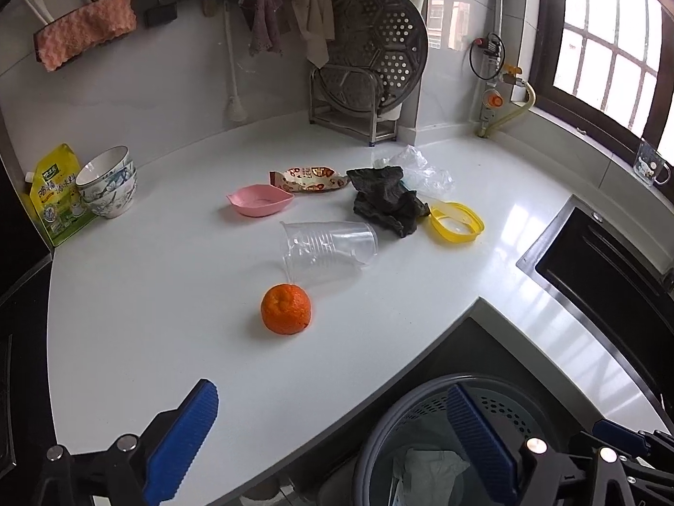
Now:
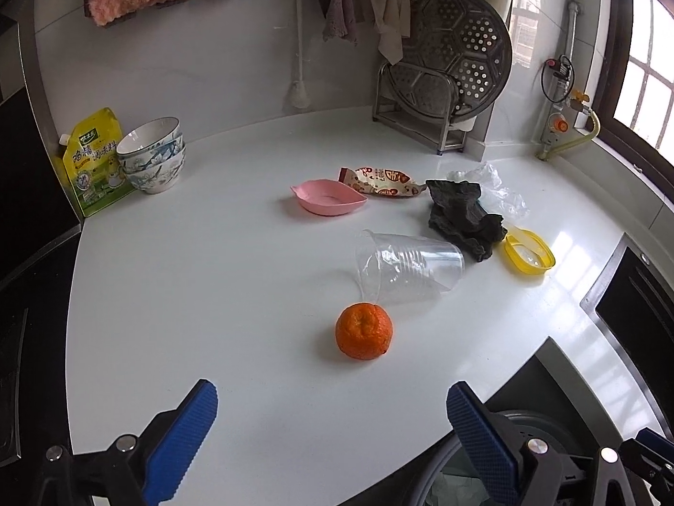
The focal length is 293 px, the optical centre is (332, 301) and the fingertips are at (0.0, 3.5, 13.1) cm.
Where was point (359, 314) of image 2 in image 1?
[276, 294]
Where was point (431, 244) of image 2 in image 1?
[346, 226]
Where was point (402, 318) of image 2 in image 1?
[326, 294]
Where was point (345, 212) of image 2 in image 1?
[275, 210]
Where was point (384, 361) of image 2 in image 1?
[307, 334]
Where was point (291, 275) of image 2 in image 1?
[227, 271]
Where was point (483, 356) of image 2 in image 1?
[407, 320]
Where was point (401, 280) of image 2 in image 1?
[318, 261]
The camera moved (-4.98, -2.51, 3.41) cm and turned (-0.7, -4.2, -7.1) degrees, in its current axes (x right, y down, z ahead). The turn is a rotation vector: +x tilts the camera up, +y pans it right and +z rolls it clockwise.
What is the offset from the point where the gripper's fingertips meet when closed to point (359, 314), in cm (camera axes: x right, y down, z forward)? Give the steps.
Match in image 1: (276, 294)
Lens distortion: small
Corrected for the turn = (276, 294) rotated by (0.7, 4.2, 7.1) degrees = (299, 285)
Parallax in x = 299 - 359 = -60 px
Pixels from centre = 299 - 332 = -33 px
Depth = (focal length * move right - pixels from centre * move ahead) / parallax = (293 * (-4.98) - (-33) * 3.41) / (-60) = (-1459.14 - (-112.53)) / (-60) = -1346.61 / (-60) = 22.4 cm
Right of the camera = (x - centre x) * depth / focal length = (359 - 332) * 22.4 / 293 = 2.1 cm
Down from the camera = (y - centre y) * depth / focal length = (314 - 301) * 22.4 / 293 = 1.0 cm
Offset = (right, down, depth) - fingertips = (2.1, 1.0, 22.4) - (0.0, 3.5, 13.1) = (2.1, -2.5, 9.3) cm
Would closing now pinch that exact spot? no
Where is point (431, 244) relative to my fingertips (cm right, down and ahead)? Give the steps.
Match in image 1: (346, 226)
Lens distortion: too large to triangulate
Depth ~ 25.7 cm
Right of the camera ~ 9.2 cm
Down from the camera ~ -5.3 cm
Offset = (right, down, depth) - fingertips = (9.2, -5.3, 25.7) - (0.0, 3.5, 13.1) = (9.2, -8.8, 12.6) cm
Would closing now pinch that exact spot? no
